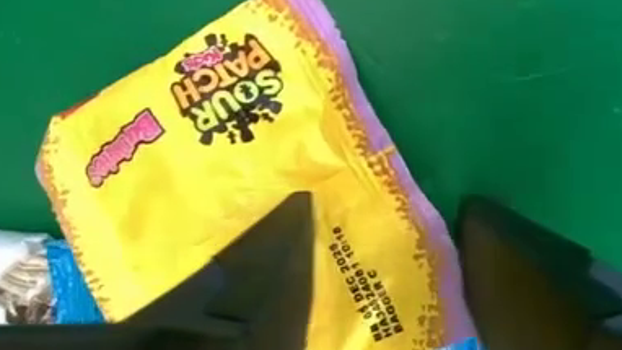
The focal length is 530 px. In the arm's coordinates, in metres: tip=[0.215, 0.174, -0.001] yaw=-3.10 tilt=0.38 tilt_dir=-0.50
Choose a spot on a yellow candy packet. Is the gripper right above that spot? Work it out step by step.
Yellow candy packet: at (238, 124)
Going straight down, the gripper lands at: (394, 212)
Gap right in the image ~ -0.031 m
Gap up in the image ~ 0.018 m
Image right, in the arm's axes = (cos(yaw), sin(yaw)) = (cos(-3.10), sin(-3.10)) = (-0.999, -0.042)
Image up, in the arm's axes = (-sin(yaw), cos(yaw)) = (0.042, -0.999)
Move = gap right * image right + gap up * image up = -0.031 * (-0.999, -0.042) + 0.018 * (0.042, -0.999) = (0.032, -0.017) m
New position = tip + move = (0.215, 0.174) + (0.032, -0.017) = (0.247, 0.157) m
Length of the move = sqrt(0.032**2 + (-0.017)**2) = 0.036 m
Lined up (within 0.02 m)? 0.036 >= 0.02, so no
